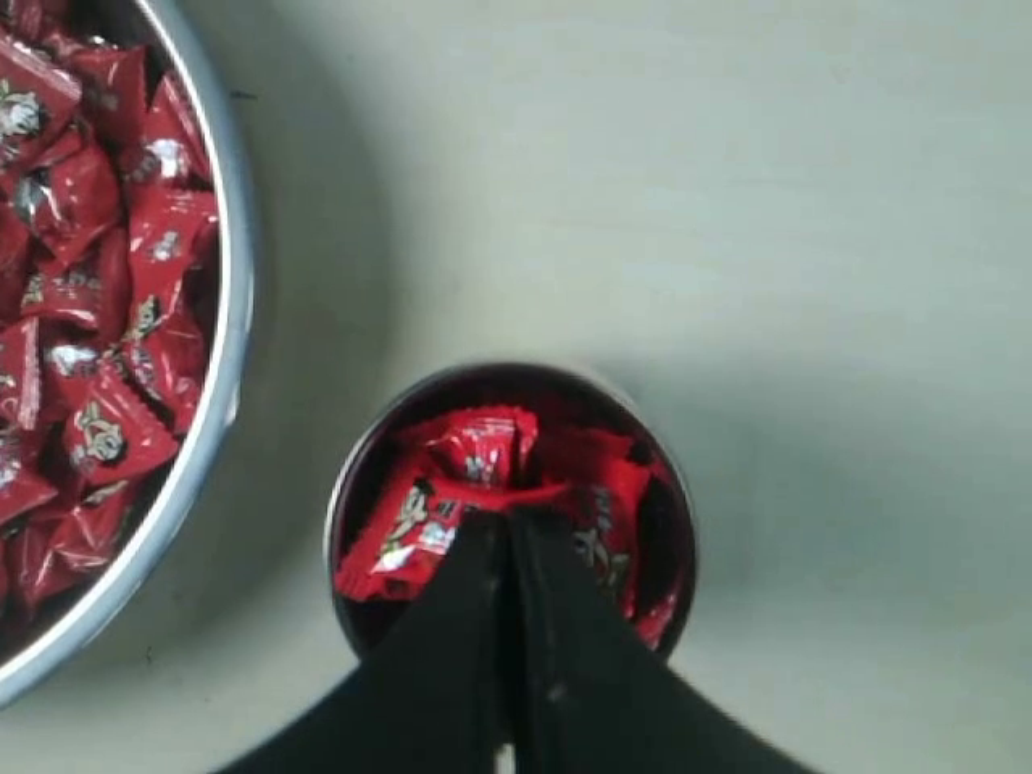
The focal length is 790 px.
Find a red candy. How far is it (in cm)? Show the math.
Location: (116, 442)
Endpoints: (79, 403), (141, 474)
Size in pixels = √((141 - 79)² + (474 - 403)²) = 94 px
Physical size ≈ 2.4 cm
Distance = focal length · physical size / size in pixels = 790 · 2.4 / 94 = 20.2 cm
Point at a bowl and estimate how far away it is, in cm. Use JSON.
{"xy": [152, 23], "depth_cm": 18.8}
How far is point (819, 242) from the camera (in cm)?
21.7
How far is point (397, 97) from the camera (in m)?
0.223
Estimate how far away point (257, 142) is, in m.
0.224
